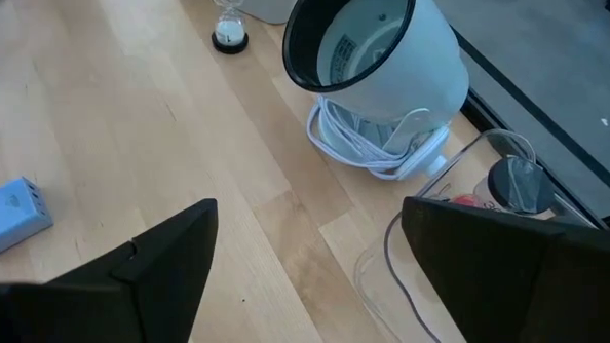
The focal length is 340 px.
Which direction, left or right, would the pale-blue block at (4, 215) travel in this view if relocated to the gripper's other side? right
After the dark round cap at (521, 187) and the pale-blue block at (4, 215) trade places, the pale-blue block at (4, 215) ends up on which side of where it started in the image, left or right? right
